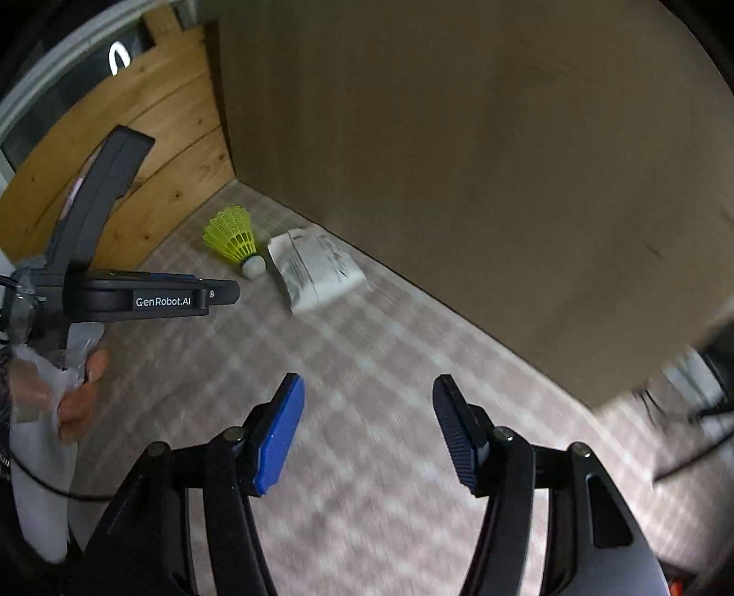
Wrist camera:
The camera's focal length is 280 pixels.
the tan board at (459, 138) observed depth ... 14.8 cm
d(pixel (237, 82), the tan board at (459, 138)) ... 27.1 cm
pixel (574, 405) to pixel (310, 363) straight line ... 24.4 cm
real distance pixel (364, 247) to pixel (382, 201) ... 6.2 cm
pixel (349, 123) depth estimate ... 19.2 cm
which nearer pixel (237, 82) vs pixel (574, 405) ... pixel (574, 405)
